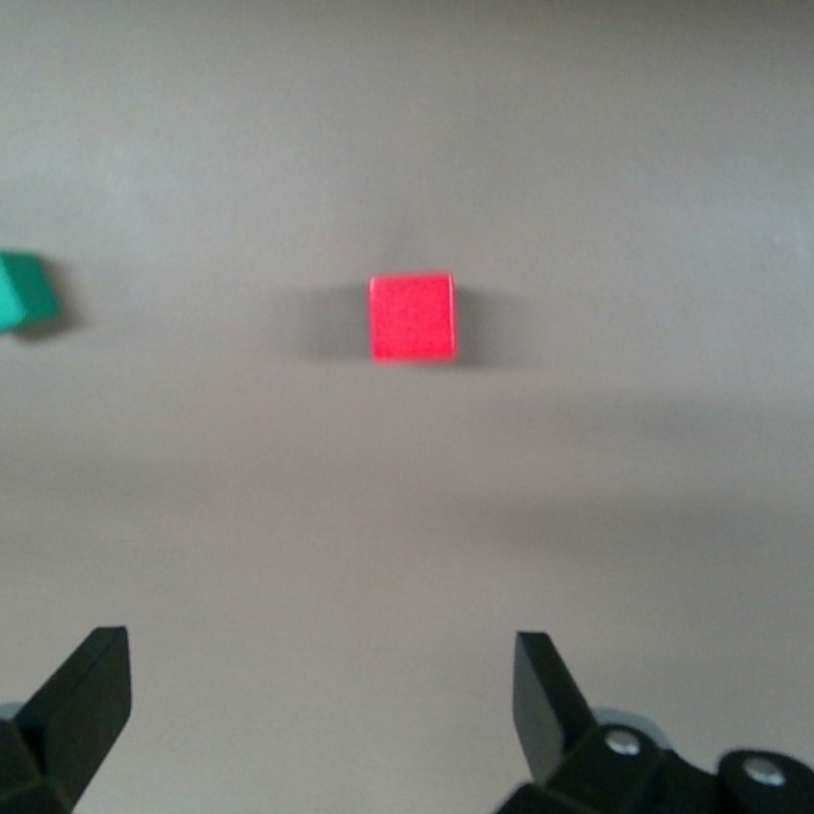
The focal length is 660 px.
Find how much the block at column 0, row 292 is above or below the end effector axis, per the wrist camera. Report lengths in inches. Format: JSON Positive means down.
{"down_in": -4.2}

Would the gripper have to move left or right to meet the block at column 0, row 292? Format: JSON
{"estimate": "left"}

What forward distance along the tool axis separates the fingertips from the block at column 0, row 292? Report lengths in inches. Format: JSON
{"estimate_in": 11.6}

